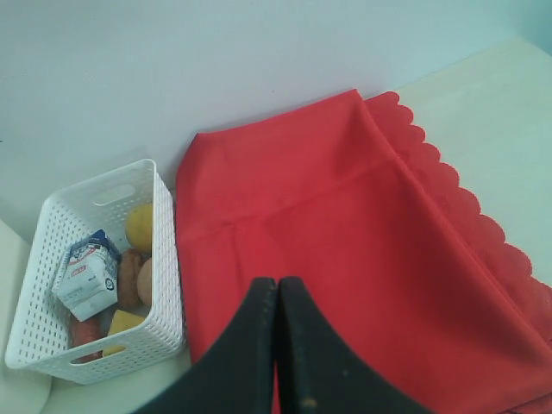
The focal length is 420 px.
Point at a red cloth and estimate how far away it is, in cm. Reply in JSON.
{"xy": [329, 193], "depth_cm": 49.0}
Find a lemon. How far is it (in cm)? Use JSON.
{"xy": [139, 226], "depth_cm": 48.5}
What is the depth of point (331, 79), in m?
0.54
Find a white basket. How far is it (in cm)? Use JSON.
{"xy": [98, 203], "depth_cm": 53.1}
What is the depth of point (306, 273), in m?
0.44
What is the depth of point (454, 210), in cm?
43.5
